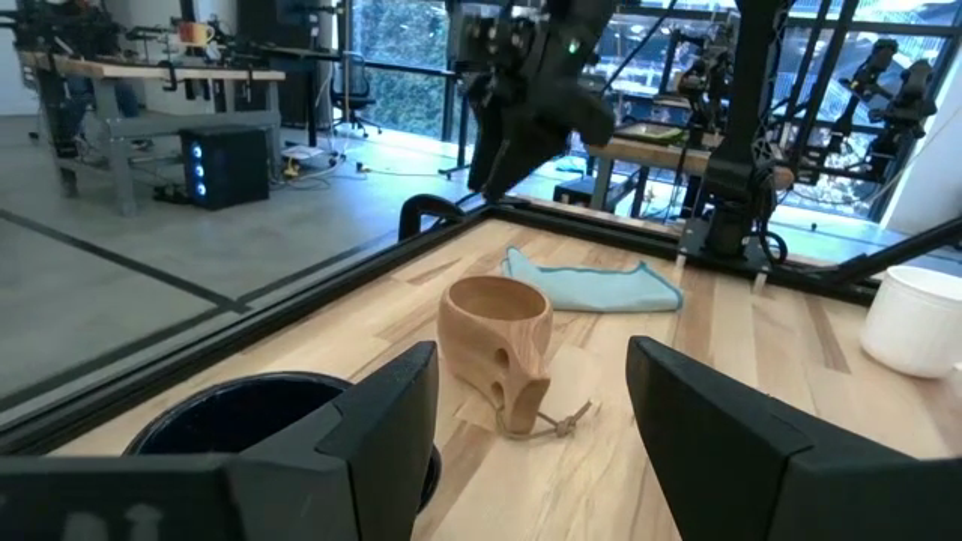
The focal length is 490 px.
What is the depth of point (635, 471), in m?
0.329
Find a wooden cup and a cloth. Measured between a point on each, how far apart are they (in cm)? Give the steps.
Wooden cup: pixel (513, 332), depth: about 35.0 cm
Cloth: pixel (582, 290), depth: about 56.4 cm
Difference in the image plane: about 9.5 cm
Depth difference = 56.4 - 35.0 = 21.4 cm
Distance = sqrt(difference in the image plane^2 + depth difference^2) = sqrt(9.5^2 + 21.4^2) = 23.4 cm
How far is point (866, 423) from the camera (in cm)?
40.6
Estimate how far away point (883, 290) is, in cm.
50.4
